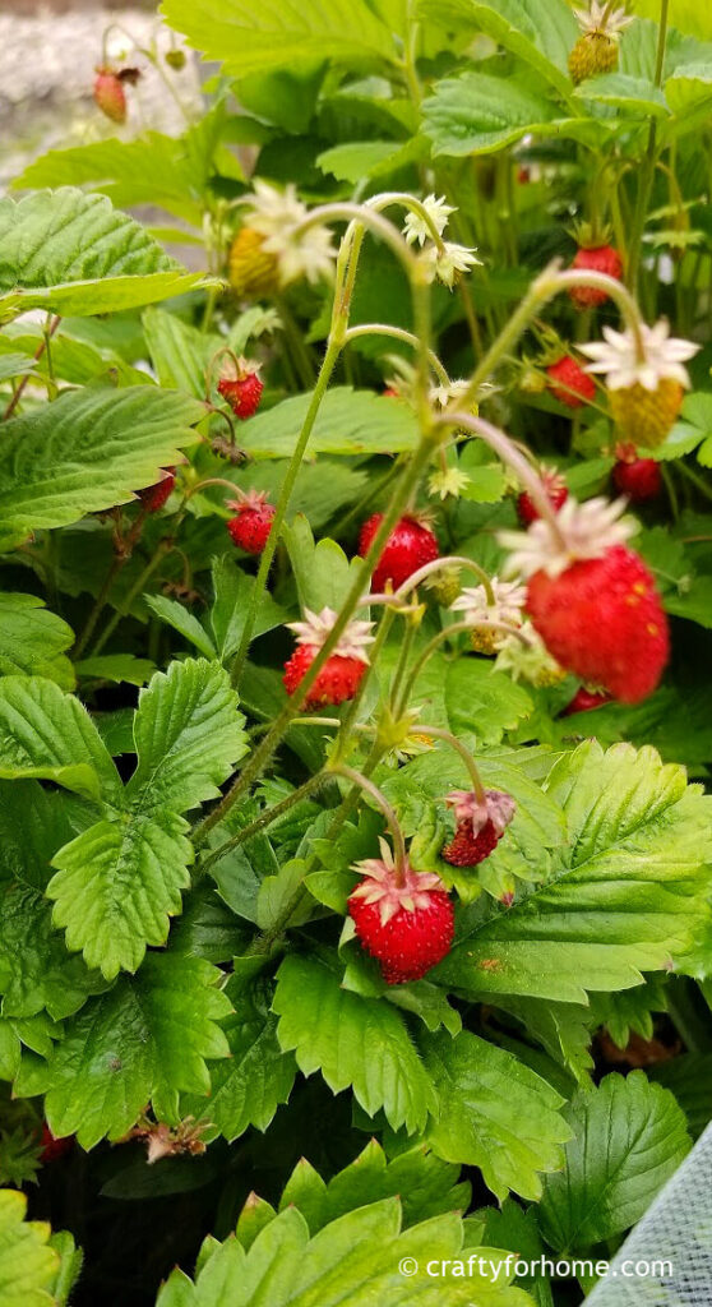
The red strawberry at (604, 622) has a width of 1.6 centimetres.
The alpine strawberry at (401, 918) has a width of 1.3 centimetres.
The length of the alpine strawberry at (401, 918) is about 1.8 centimetres.
